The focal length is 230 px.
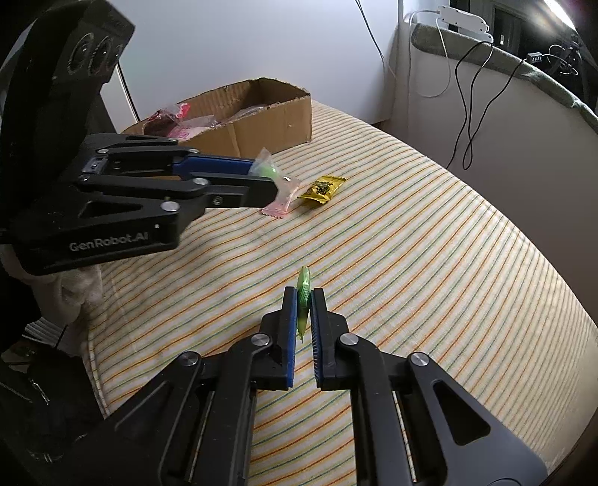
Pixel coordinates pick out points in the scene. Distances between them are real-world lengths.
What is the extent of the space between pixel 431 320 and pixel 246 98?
400 millimetres

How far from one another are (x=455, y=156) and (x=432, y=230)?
44.3cm

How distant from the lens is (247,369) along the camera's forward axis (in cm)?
6.3

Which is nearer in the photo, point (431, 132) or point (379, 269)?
point (379, 269)

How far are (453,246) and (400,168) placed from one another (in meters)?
0.107

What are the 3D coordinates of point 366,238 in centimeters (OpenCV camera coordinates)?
(5.3, 0.1, 17.9)

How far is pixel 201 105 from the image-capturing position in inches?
11.93

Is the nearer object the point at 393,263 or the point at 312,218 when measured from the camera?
the point at 393,263

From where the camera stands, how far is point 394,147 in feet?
0.844

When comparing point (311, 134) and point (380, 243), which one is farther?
point (311, 134)

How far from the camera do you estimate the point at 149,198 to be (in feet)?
0.269

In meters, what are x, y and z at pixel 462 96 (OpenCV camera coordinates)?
(0.371, -0.320, 0.353)

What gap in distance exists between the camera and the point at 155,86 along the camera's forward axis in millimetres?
245

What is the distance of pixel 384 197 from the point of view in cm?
20.5

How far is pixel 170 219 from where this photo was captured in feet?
0.248

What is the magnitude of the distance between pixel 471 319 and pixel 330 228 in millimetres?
137

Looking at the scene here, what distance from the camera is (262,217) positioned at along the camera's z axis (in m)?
0.201

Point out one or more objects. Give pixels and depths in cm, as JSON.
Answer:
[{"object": "flat green packet", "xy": [304, 295], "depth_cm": 11.6}]
